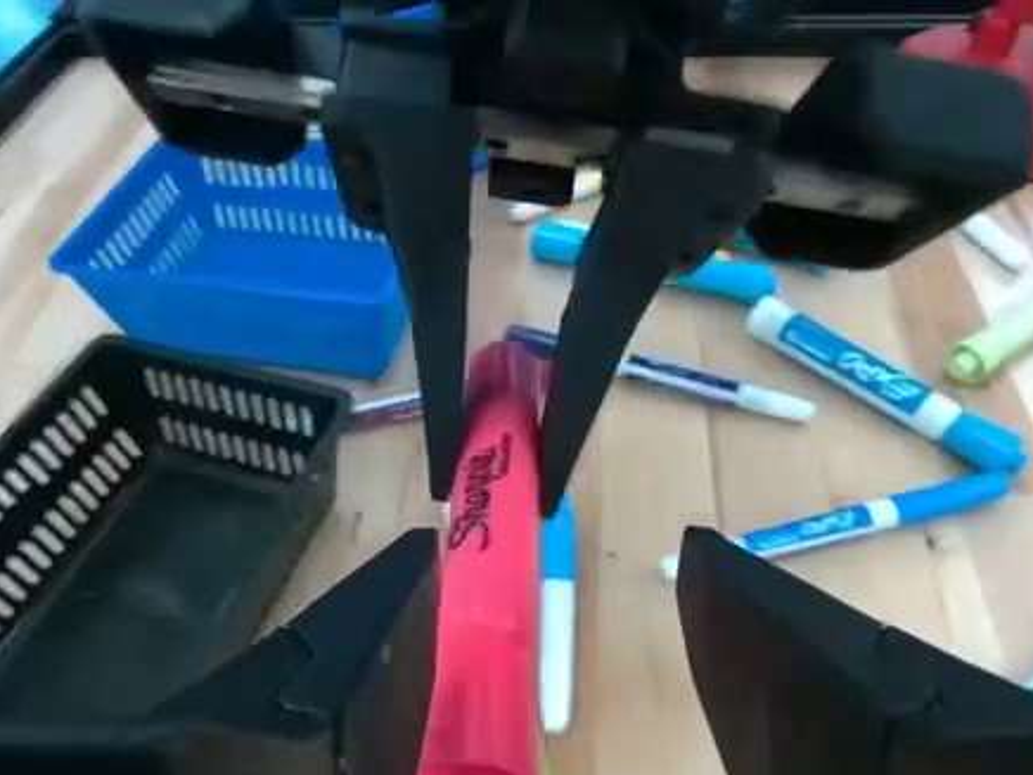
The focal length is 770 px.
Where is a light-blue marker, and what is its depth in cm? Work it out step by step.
Position in the image: (974, 439)
Edges: (752, 313), (1022, 466)
Size in the image = sqrt((1022 - 752)^2 + (466 - 313)^2) = 310 px
True size ≈ 12.0 cm
Distance = focal length * true size / size in the image = 770 * 12.0 / 310 = 29.8 cm
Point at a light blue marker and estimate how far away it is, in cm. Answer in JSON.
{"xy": [733, 280], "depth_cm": 36.3}
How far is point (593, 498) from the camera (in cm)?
30.1
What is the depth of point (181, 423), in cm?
30.8
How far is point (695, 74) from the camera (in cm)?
52.3
